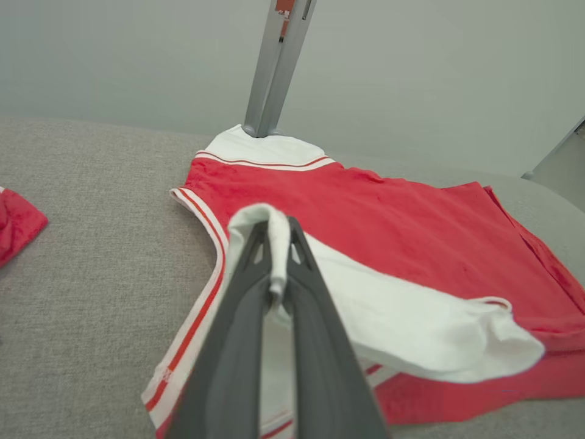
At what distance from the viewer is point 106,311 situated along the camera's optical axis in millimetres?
160

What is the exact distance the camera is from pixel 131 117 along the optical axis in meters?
0.57

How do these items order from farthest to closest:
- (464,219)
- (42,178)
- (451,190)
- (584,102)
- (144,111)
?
1. (584,102)
2. (144,111)
3. (451,190)
4. (464,219)
5. (42,178)

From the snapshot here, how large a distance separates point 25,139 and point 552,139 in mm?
1302

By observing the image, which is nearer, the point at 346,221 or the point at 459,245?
the point at 346,221

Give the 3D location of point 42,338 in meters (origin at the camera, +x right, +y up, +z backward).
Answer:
(-0.128, -0.061, -0.141)

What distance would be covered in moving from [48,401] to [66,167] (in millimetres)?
180

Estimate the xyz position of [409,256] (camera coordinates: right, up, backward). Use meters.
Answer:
(0.102, -0.032, -0.269)

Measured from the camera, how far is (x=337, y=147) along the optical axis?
0.76 m

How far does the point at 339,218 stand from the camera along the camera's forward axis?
0.906ft

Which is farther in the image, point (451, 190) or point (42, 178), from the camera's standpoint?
point (451, 190)

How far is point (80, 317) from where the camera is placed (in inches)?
6.02

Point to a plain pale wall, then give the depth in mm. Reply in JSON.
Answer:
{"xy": [61, 55], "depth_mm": 459}

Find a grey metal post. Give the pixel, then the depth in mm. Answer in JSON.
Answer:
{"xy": [277, 67], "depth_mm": 585}

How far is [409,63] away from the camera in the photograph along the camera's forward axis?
0.65 metres

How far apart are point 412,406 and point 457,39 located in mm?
730

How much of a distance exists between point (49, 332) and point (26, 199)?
0.11 m

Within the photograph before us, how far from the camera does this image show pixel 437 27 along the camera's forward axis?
0.61m

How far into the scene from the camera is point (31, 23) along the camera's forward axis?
41.6 centimetres
